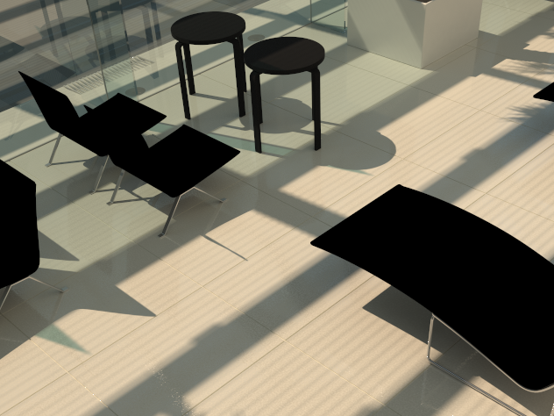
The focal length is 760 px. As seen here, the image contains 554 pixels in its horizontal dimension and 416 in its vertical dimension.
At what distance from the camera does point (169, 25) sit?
7795mm

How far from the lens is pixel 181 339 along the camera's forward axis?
4934 mm

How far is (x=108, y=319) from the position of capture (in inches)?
202

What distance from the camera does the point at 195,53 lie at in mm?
8155

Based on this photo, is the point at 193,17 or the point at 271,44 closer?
the point at 271,44

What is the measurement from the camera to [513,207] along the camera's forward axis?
598 cm

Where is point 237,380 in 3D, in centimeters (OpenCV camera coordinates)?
(-25, 105, 460)

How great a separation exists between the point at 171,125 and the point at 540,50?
155 inches

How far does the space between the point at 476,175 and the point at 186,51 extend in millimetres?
3056

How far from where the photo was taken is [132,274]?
5.53 meters

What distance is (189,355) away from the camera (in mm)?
4799

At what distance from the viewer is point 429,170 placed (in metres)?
6.49

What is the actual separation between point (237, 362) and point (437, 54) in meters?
4.70

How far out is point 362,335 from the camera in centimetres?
488

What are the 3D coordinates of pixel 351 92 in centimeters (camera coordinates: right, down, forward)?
(73, -110, 775)

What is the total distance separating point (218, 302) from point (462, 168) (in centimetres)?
251

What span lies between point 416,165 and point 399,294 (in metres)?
1.69

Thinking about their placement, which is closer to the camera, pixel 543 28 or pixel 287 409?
pixel 287 409

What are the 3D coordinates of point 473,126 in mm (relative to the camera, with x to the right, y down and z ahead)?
(1760, -707, 7059)

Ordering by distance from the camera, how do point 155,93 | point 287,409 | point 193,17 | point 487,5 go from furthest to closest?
point 487,5 > point 155,93 > point 193,17 > point 287,409

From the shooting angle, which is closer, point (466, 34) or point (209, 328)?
point (209, 328)

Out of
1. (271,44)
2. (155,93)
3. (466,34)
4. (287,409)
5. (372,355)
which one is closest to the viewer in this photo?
(287,409)

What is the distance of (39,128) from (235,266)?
2.68 meters
